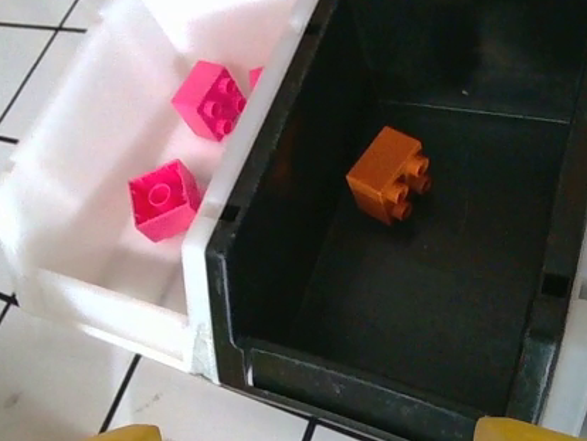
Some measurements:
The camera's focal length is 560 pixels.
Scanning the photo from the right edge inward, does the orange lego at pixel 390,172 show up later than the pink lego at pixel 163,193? no
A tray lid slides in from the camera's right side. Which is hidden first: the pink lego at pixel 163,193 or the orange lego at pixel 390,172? the orange lego
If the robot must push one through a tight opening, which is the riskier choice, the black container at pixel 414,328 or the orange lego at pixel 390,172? the black container
